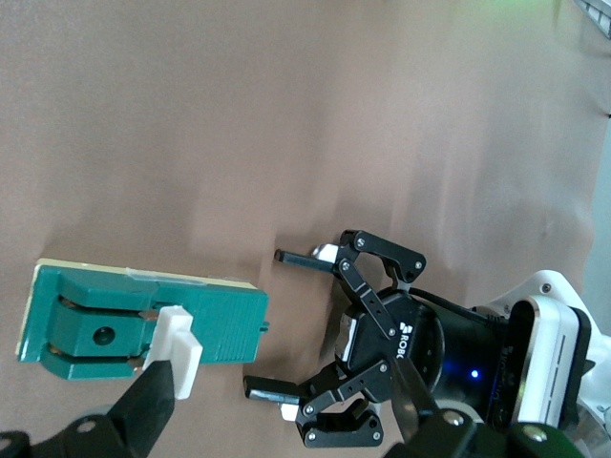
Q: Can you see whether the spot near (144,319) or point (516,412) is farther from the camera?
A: point (516,412)
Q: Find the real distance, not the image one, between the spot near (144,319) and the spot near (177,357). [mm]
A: 33 millimetres
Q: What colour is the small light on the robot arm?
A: Blue
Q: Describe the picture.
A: A black robotic gripper with open fingers faces a green plastic object with a white piece on it, on a brown paper-like surface, with other dark gripper parts at the bottom edge.
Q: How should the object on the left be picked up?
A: Grip it gently by its long sides, keeping clear of the piece that sticks out.
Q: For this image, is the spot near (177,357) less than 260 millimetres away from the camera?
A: yes
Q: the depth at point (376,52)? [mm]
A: 285 millimetres
